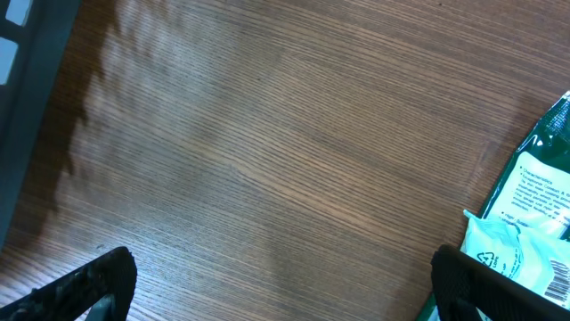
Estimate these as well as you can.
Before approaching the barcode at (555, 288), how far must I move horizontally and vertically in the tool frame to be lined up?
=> To line the gripper up with the barcode at (555, 288) in its own frame, it should move 0.18 m to the right and 0.09 m down.
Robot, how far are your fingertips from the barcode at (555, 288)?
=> The distance from the fingertips to the barcode at (555, 288) is 0.22 m.
